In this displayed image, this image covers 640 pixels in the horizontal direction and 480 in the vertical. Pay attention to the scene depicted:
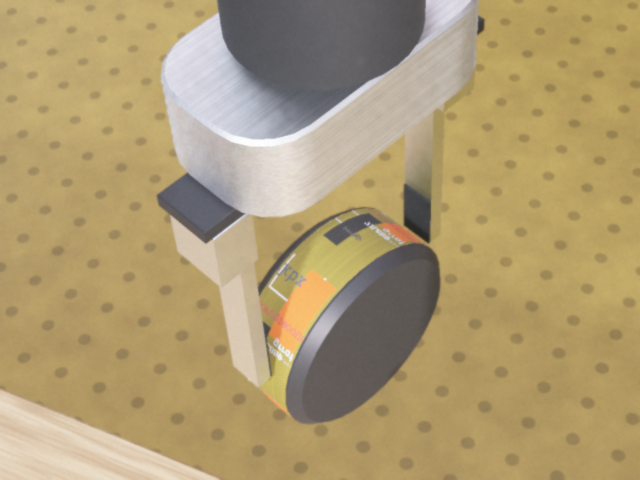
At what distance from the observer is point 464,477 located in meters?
1.496

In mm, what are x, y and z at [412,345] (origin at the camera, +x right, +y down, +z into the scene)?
(38, 43, 562)

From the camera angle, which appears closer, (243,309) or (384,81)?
(384,81)

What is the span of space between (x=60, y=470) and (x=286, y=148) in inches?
13.80

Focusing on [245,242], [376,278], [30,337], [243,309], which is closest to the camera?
[245,242]

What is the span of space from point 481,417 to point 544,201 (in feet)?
1.108

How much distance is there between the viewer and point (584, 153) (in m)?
1.799

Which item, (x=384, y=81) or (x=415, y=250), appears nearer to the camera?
(x=384, y=81)

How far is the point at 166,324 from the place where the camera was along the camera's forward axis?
164.5cm

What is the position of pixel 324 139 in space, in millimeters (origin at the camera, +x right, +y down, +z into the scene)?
(1, -29, 400)

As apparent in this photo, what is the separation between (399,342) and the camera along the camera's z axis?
551mm

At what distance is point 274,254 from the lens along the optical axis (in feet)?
5.606

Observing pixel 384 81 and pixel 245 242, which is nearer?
pixel 384 81

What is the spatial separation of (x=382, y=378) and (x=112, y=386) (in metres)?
1.071

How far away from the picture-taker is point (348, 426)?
154.3 cm

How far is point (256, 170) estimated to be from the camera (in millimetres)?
398

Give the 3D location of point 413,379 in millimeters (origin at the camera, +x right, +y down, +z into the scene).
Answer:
(108, 161, 1581)

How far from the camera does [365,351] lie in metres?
0.532

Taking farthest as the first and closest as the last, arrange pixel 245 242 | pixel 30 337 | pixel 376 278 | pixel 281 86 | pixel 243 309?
pixel 30 337 → pixel 376 278 → pixel 243 309 → pixel 245 242 → pixel 281 86

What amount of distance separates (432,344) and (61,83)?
677 millimetres

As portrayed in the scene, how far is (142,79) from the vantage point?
1922 mm

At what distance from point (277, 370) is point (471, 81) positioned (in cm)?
12.8

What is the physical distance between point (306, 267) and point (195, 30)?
119 mm
